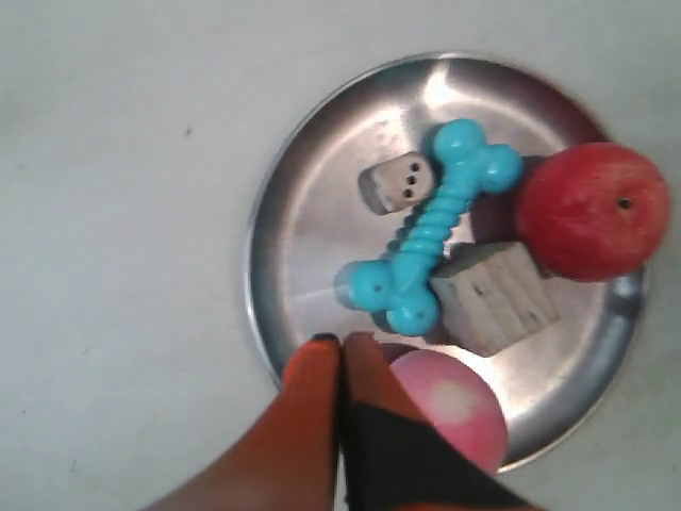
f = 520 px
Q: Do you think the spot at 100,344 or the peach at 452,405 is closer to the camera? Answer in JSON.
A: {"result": "peach at 452,405"}
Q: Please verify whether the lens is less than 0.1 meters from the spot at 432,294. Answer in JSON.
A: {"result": false}
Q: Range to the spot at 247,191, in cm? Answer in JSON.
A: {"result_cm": 32.3}
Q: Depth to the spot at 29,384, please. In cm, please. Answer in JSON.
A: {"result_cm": 29.7}
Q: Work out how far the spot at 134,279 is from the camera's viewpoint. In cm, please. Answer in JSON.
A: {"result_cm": 30.9}
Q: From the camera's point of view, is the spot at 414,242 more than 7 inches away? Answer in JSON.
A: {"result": true}
